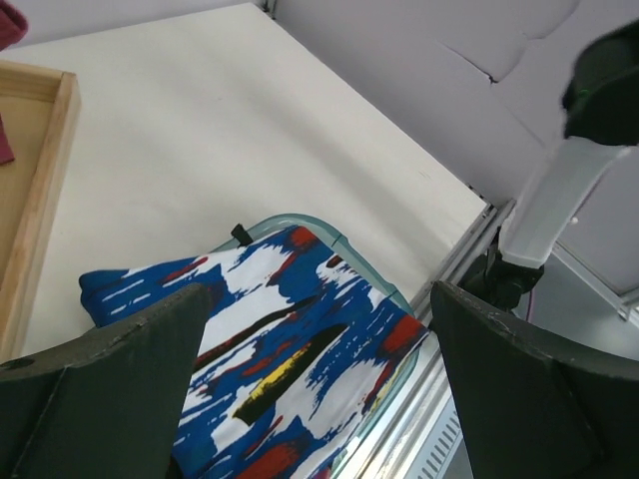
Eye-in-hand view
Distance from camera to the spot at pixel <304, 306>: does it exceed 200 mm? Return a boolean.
True
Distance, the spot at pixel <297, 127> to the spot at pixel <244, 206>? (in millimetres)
221 mm.
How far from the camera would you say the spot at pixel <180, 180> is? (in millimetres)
575 mm.
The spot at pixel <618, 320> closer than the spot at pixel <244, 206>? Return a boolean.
False
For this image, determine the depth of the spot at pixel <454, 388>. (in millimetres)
125 mm.
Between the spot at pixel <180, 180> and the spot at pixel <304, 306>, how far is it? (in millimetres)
294 mm.
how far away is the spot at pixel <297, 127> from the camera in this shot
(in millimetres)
726 mm.
